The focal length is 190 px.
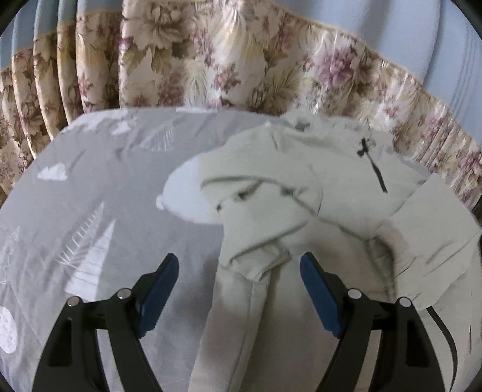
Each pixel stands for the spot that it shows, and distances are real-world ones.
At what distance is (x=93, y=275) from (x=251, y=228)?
134 mm

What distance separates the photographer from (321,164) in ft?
0.711

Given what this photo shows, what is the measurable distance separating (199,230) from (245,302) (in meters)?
0.079

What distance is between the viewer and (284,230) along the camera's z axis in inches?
5.31

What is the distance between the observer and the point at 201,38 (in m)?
0.311

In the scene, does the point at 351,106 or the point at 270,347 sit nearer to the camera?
the point at 270,347

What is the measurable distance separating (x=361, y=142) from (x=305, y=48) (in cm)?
27.4

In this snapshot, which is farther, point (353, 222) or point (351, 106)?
point (351, 106)

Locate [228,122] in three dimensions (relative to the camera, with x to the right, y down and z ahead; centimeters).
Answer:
(-2.0, -12.5, 31.2)

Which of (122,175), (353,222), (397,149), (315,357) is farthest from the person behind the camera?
(397,149)

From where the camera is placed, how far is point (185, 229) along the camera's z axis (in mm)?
161

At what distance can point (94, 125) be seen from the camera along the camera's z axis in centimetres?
27.1

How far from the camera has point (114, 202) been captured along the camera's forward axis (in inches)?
6.52

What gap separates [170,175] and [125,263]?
0.109m

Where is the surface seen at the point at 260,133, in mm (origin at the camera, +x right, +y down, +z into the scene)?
(23, -75, 223)

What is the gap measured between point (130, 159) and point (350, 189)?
0.881 feet

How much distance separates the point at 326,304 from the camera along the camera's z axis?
0.232 feet

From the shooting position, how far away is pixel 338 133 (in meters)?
0.274

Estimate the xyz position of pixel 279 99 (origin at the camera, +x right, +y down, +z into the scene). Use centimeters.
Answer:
(10.1, -25.6, 46.7)

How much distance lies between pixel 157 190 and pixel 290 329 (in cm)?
17.4

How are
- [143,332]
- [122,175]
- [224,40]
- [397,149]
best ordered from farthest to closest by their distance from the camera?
[397,149] > [224,40] > [122,175] > [143,332]

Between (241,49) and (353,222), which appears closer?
(353,222)

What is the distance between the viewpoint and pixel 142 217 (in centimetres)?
16.1
